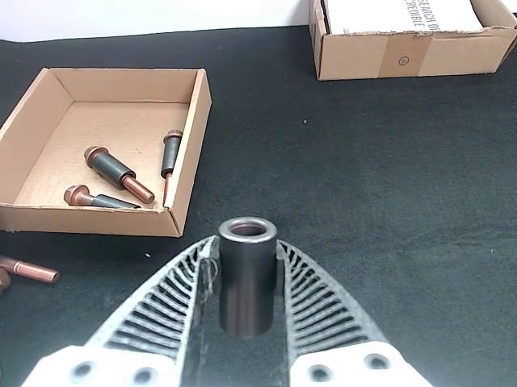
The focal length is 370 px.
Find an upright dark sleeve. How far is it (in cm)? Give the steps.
Pixel: (246, 279)
Edge pixels: (247, 217), (247, 337)
Size in pixels = 337 - 217 = 120 px
Actual size ~ 4.1 cm
Depth = focal length * actual size / size in pixels = 370 * 4.1 / 120 = 12.6 cm
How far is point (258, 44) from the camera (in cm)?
43.1
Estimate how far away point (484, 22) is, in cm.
37.3
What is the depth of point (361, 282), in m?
0.256
